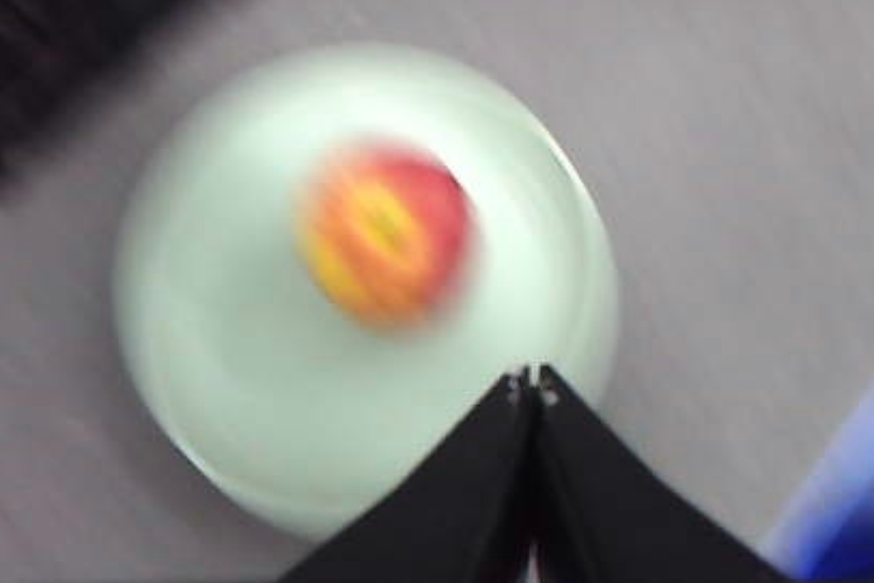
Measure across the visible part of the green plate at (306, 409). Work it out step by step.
Real size ≈ 20.6 cm
Opposite edges: (136, 380), (569, 163)
Apparent size = √((569 − 136)² + (380 − 163)²) = 484 px
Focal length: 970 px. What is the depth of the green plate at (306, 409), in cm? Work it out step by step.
Distance from the camera = focal length × real size ÷ apparent size = 970 × 20.6 ÷ 484 = 41.3 cm
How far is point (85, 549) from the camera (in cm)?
40.0
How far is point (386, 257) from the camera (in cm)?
39.4
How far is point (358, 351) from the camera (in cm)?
42.8
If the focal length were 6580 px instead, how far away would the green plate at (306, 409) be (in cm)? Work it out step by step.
Distance from the camera = focal length × real size ÷ apparent size = 6580 × 20.6 ÷ 484 = 280.1 cm
